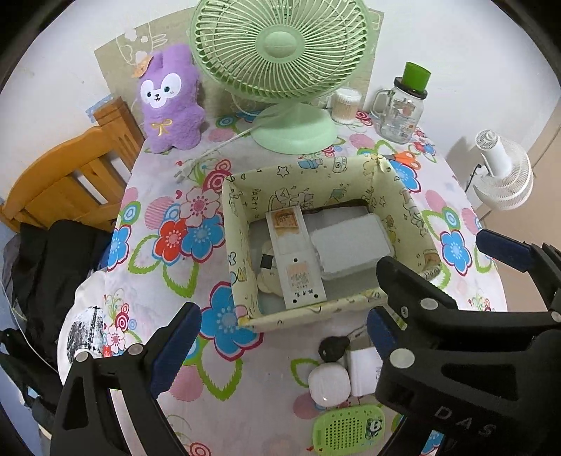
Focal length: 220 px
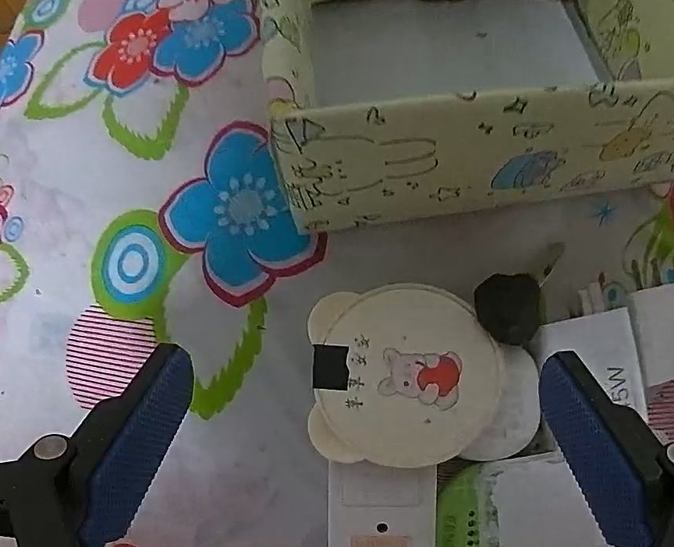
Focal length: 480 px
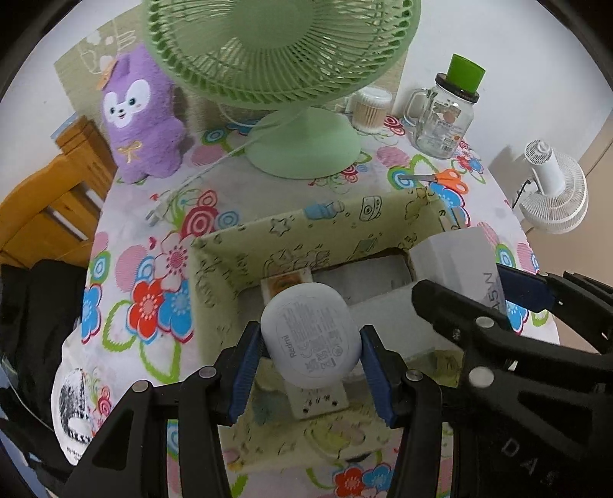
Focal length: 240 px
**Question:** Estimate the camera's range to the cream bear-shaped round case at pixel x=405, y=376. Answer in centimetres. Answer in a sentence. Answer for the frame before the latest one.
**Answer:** That's 18.3 centimetres.

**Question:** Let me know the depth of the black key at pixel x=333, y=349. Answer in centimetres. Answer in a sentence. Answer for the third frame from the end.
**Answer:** The black key at pixel x=333, y=349 sits about 22.9 centimetres away.

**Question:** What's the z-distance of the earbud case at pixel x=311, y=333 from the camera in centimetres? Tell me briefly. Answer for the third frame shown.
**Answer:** Approximately 10.6 centimetres.

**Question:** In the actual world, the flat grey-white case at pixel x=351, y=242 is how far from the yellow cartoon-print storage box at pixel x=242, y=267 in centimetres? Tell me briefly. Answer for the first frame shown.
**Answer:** Just about 11.8 centimetres.

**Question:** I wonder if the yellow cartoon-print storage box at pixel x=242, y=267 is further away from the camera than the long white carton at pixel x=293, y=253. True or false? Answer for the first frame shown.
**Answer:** false

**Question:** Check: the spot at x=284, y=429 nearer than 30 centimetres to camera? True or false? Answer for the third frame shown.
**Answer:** true

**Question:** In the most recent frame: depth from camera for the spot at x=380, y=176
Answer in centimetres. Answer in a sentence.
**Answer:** It's about 30.5 centimetres away.

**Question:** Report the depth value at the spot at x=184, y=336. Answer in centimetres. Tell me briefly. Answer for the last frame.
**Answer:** Depth: 21.3 centimetres.

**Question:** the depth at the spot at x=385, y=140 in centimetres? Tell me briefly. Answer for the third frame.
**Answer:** Around 34.2 centimetres.

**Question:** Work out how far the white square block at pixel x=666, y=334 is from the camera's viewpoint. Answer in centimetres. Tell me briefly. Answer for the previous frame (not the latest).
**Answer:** Approximately 18.6 centimetres.

